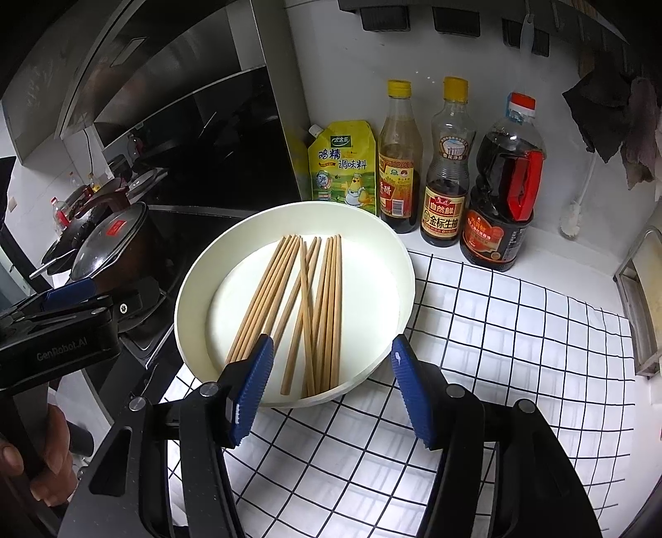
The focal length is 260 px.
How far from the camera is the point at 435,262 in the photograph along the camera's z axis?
341 millimetres

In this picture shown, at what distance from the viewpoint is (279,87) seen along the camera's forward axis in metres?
0.29

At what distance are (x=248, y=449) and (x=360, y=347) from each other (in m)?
0.18

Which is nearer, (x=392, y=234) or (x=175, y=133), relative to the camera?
(x=392, y=234)

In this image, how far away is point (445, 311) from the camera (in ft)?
1.01

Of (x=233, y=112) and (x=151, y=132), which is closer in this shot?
(x=233, y=112)

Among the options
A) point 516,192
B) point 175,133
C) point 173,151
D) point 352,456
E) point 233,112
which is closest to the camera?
point 352,456

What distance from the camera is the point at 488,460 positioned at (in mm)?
184

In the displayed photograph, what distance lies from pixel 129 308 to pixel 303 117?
1.316 ft

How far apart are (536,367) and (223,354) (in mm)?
399

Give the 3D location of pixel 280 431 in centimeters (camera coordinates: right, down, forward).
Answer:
(-5.8, 16.5, 24.3)

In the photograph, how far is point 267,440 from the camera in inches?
9.32

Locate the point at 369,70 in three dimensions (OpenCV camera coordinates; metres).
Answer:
(0.054, -0.313, 0.277)

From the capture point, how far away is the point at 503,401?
0.22 meters

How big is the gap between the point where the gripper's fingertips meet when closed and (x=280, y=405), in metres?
0.10

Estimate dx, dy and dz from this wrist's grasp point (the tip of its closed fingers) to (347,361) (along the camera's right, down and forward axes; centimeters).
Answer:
(1.5, 4.9, 13.8)

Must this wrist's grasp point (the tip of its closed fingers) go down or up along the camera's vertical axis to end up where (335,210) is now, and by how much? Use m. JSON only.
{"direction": "up", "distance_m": 0.141}

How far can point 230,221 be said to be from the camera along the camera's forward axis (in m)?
0.53

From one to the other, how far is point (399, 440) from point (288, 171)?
0.42m

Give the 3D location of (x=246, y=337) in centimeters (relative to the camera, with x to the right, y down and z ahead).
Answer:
(-10.4, 6.7, 29.4)

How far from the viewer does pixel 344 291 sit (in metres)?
0.33

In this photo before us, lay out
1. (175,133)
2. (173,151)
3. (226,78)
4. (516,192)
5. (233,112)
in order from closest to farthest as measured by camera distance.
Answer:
1. (516,192)
2. (226,78)
3. (233,112)
4. (175,133)
5. (173,151)

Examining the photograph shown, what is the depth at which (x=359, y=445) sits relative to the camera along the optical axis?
225 mm

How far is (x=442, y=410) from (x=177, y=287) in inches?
16.02

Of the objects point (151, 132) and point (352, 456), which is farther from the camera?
point (151, 132)

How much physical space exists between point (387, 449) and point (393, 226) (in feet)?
1.08

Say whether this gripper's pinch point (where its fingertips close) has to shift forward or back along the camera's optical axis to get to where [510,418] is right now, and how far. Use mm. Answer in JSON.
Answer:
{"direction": "back", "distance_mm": 72}
